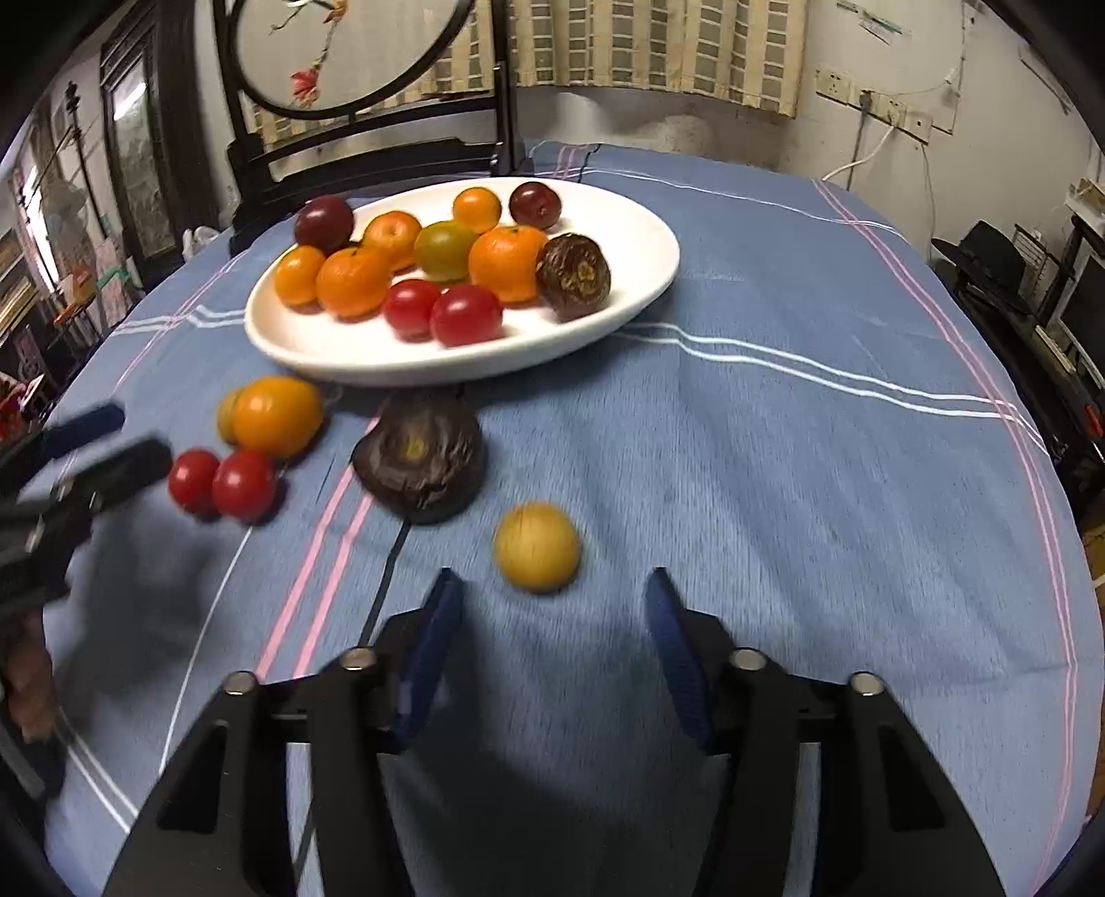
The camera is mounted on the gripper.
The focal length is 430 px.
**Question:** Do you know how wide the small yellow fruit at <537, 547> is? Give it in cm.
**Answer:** About 2.6 cm.

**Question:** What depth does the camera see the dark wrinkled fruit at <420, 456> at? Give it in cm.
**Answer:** About 13.3 cm.

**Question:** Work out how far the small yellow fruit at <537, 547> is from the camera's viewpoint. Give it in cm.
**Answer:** About 11.4 cm.

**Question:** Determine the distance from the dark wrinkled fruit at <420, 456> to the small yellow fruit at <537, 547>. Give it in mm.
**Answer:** About 50 mm.

